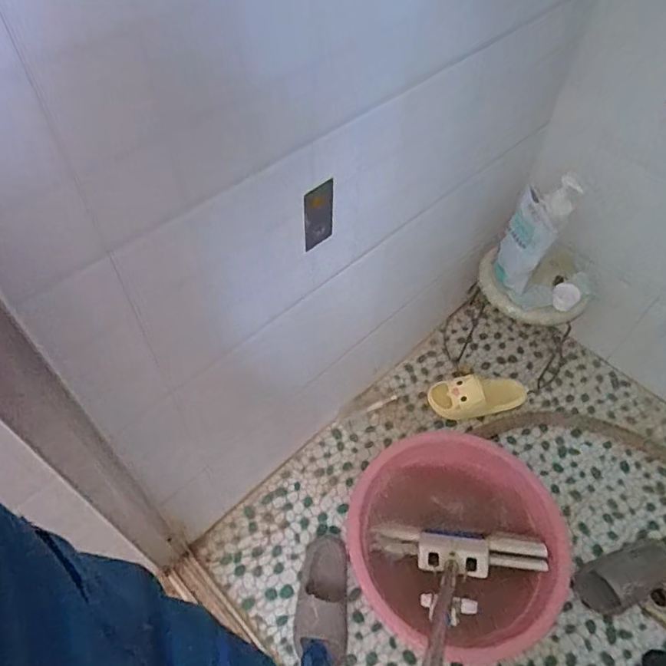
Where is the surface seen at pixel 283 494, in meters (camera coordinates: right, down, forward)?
(-0.120, 0.392, 1.274)

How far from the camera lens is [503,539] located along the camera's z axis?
1.097m

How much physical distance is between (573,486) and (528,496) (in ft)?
0.630

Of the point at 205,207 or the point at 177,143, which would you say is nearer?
the point at 177,143

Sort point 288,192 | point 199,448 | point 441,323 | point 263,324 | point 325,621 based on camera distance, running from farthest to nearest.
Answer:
point 441,323
point 325,621
point 199,448
point 263,324
point 288,192

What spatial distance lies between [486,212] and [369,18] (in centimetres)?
73.8

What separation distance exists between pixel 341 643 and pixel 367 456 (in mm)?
428

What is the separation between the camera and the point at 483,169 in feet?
3.706

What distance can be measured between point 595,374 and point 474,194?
700mm

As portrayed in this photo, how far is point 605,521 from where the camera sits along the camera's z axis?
126.5cm

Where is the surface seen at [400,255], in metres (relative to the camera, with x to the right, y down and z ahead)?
(0.143, -0.163, 1.105)

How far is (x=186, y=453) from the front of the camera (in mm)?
943

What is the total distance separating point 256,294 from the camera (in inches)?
30.76

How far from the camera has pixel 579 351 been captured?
5.114 feet

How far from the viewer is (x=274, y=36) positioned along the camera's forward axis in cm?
54.6

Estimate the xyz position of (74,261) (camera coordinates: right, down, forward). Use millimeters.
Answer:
(-263, -73, 533)

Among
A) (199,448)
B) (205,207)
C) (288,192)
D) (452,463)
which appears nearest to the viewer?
(205,207)

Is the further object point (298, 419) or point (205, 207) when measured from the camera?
point (298, 419)

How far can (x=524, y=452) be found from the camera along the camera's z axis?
136.1 cm

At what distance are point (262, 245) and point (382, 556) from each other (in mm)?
745

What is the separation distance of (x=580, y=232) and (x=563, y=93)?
1.094ft

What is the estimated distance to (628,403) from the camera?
4.804 feet
